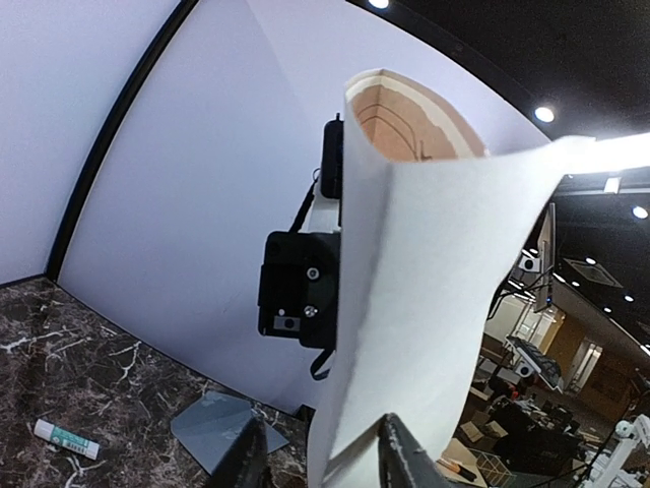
### tool tip to the glue stick, distance please
Estimated at 17.3 in.

